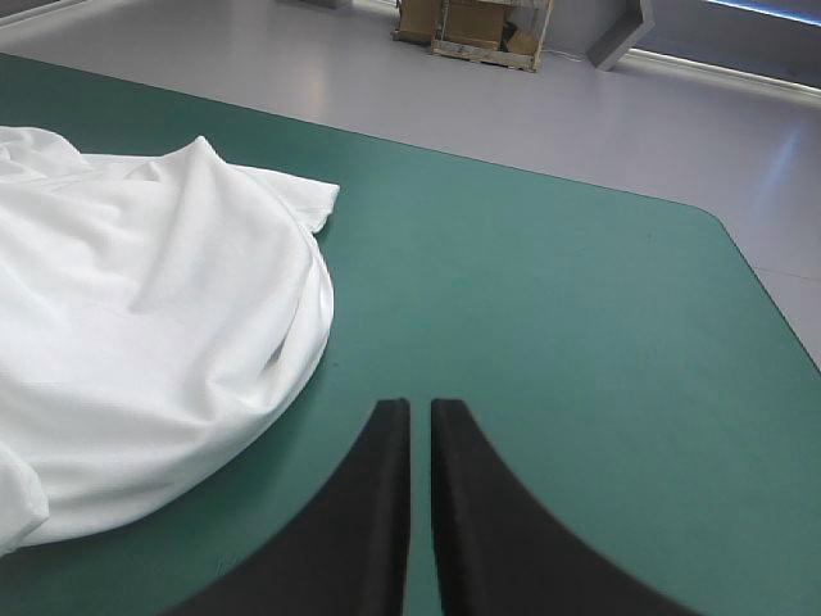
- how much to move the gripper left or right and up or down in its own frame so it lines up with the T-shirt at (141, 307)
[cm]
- Move the gripper 15.8 cm left and 7.4 cm down.
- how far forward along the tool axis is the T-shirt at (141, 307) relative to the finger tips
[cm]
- The T-shirt at (141, 307): 23.9 cm.
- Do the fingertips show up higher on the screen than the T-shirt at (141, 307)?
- No.
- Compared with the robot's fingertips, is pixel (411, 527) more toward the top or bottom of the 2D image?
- Pixel (411, 527) is nearer the bottom of the 2D image than the robot's fingertips.
